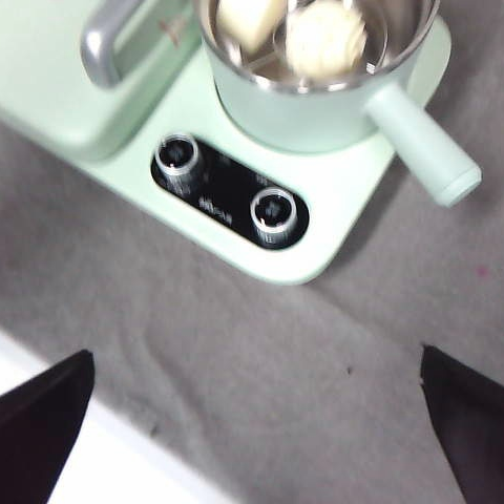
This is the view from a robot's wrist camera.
By how much, and which way, is the white ridged bun near (x=327, y=36) off to the side of the gripper? Measure in centimetres. Count right as positive.
Answer:
4.6
By how much, and which way, is the smooth cream bun near (x=249, y=19) off to the side of the gripper? Measure in centimetres. Use signs: + is right.
Answer:
-0.6
By how much, and which way, is the steamer off to the side of the gripper? Measure in centimetres. Count right as positive.
Answer:
4.8
For alignment with the smooth cream bun near (x=249, y=19), how much vertical motion in the tool frame does the gripper need? Measure in centimetres. Use signs: + is down.
Answer:
-10.2
How far away does the white ridged bun near (x=327, y=36) sit from the point where this was shot? Measure in centimetres.
Answer:
31.9
